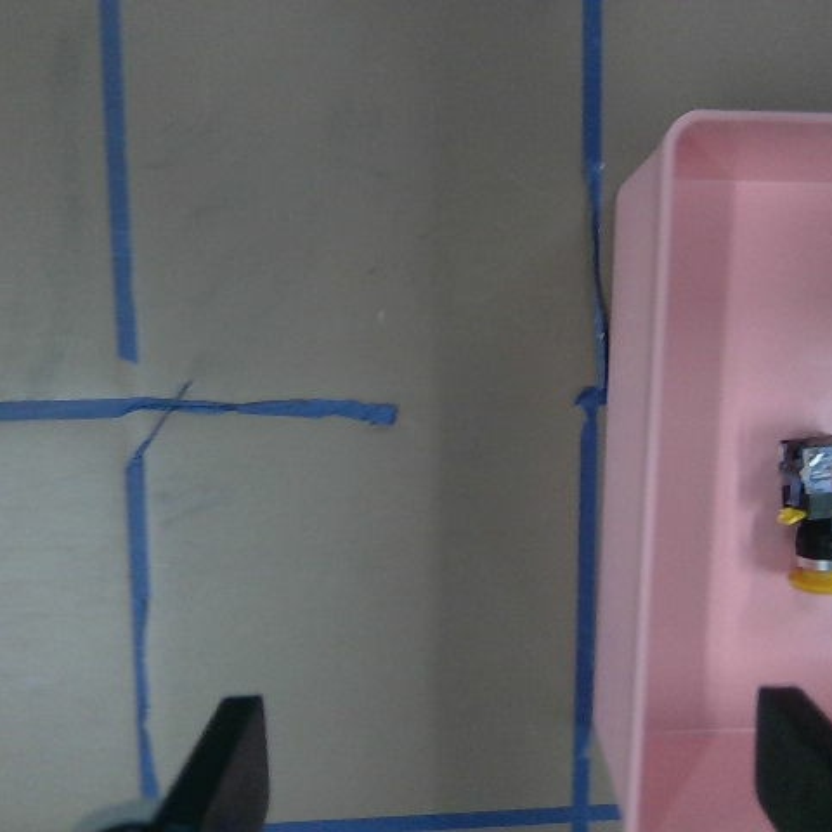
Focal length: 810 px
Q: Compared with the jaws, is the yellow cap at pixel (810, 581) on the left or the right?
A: Right.
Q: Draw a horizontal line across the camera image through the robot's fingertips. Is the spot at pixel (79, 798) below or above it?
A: Below.
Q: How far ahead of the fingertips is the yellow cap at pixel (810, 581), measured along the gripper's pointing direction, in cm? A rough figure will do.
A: ~25 centimetres.
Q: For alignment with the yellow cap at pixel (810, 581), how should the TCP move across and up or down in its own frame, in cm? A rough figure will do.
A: Right: 17 centimetres, down: 5 centimetres.
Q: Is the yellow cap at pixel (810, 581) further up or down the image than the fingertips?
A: Up.
